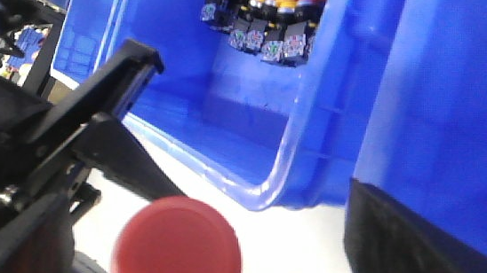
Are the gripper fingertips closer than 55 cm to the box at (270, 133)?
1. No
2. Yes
2. Yes
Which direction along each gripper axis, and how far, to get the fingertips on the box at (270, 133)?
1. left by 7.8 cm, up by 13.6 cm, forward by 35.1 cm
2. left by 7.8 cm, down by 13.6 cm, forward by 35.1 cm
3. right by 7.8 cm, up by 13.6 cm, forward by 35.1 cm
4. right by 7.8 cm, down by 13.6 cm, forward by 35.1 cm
4. right by 7.8 cm, down by 13.6 cm, forward by 35.1 cm
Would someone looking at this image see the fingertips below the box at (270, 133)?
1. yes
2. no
1. yes
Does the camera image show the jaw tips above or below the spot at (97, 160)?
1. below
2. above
1. below
